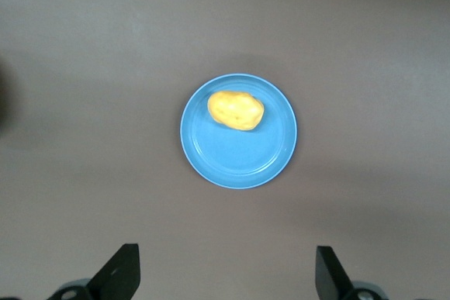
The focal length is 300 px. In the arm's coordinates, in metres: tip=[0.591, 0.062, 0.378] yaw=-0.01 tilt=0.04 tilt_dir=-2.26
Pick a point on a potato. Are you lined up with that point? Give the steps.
Potato: pixel (235, 108)
Going straight down, the gripper lands at: (247, 146)
Gap right in the image: about -0.017 m
Gap up in the image: about 0.068 m
Image right, in the arm's axes = (cos(yaw), sin(yaw)) = (cos(-0.01), sin(-0.01)) = (1.000, -0.010)
Image up, in the arm's axes = (-sin(yaw), cos(yaw)) = (0.010, 1.000)
Move = gap right * image right + gap up * image up = -0.017 * (1.000, -0.010) + 0.068 * (0.010, 1.000) = (-0.016, 0.068) m
Target = tip + move = (0.591, 0.062) + (-0.016, 0.068) = (0.575, 0.130) m
Distance to move = sqrt((-0.016)^2 + 0.068^2) = 0.070 m
Lined up (within 0.02 m)? 0.070 >= 0.02, so no
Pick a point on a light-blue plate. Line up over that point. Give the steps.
Light-blue plate: pixel (240, 161)
Going straight down, the gripper lands at: (247, 146)
Gap right in the image: about -0.013 m
Gap up in the image: about -0.026 m
Image right, in the arm's axes = (cos(yaw), sin(yaw)) = (cos(-0.01), sin(-0.01)) = (1.000, -0.010)
Image up, in the arm's axes = (-sin(yaw), cos(yaw)) = (0.010, 1.000)
Move = gap right * image right + gap up * image up = -0.013 * (1.000, -0.010) + (-0.026) * (0.010, 1.000) = (-0.013, -0.026) m
Target = tip + move = (0.591, 0.062) + (-0.013, -0.026) = (0.578, 0.036) m
Distance to move = sqrt((-0.013)^2 + (-0.026)^2) = 0.029 m
Already lined up (within 0.02 m)? 0.029 >= 0.02, so no
